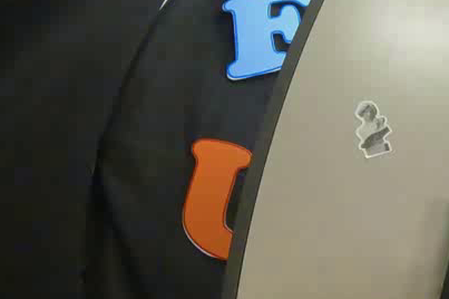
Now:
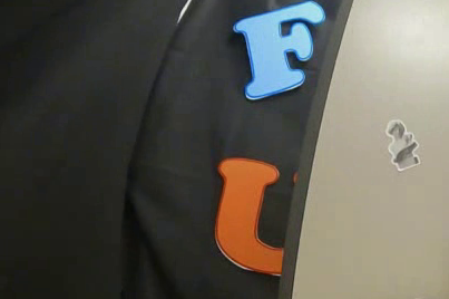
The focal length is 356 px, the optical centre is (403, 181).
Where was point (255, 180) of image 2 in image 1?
[228, 163]
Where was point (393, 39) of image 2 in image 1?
[375, 16]
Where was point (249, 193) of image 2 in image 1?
[220, 176]
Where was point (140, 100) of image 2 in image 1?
[119, 74]
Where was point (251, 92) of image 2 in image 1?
[232, 72]
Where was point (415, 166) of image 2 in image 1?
[384, 154]
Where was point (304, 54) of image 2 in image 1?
[290, 35]
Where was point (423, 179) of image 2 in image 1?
[393, 168]
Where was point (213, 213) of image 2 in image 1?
[182, 195]
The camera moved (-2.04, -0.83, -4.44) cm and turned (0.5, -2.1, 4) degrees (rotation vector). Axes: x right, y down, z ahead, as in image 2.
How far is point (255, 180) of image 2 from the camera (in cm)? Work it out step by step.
Match in image 1: (228, 163)
Lens distortion: too large to triangulate
Depth by eye: about 80.2 cm
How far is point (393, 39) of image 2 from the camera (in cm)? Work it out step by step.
Match in image 1: (375, 16)
Lens distortion: too large to triangulate
Depth by eye: about 41.4 cm
